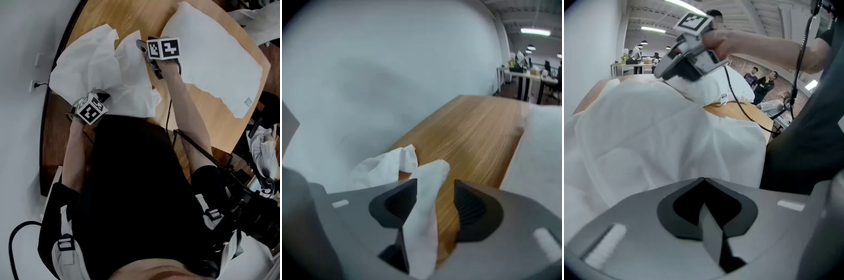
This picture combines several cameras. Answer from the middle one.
The camera sees the surface at (461, 175) at a depth of 152 millimetres.
The photo places the surface at (482, 118) at a depth of 233 millimetres.
Between the surface at (480, 106) and the surface at (451, 84), the more distant from the lens is the surface at (451, 84).
Taking the surface at (436, 112) as the reference, the surface at (384, 104) is farther away by 185 millimetres.
